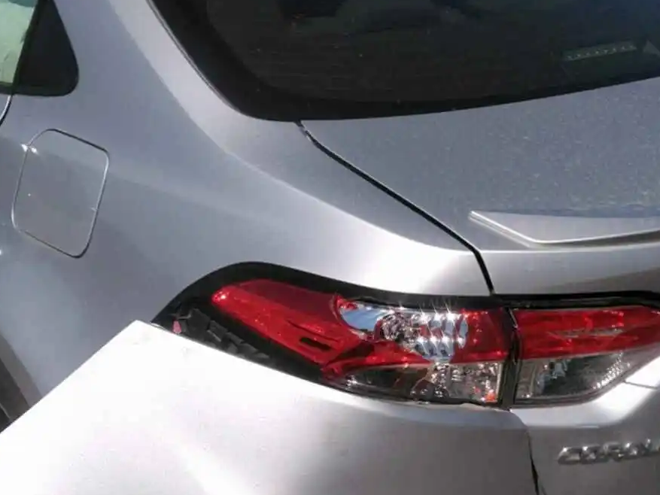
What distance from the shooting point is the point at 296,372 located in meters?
1.59

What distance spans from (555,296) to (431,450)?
26 cm

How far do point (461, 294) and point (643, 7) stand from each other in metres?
1.21

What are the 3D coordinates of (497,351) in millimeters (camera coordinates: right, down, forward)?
(217, 135, 1563)

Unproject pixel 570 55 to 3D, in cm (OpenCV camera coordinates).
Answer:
(44, -35, 223)

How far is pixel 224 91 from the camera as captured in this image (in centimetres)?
189

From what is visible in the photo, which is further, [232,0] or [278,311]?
[232,0]

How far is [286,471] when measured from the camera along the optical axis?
1567 millimetres

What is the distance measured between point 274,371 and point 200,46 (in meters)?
0.64

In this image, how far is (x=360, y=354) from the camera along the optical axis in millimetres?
1570

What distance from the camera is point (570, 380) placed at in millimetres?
1604

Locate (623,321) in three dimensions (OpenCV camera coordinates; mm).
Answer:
(389, 98, 1606)

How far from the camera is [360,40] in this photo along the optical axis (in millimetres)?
2154

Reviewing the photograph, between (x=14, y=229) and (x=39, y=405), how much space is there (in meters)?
0.35

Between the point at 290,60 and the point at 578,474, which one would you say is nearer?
the point at 578,474

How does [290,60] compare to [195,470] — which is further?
[290,60]

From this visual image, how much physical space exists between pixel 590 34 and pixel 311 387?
109 cm

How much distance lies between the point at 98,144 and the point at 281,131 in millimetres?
335

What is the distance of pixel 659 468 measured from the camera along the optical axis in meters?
1.68

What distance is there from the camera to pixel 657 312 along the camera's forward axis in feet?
5.33

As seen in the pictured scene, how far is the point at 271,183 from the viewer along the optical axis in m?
1.69
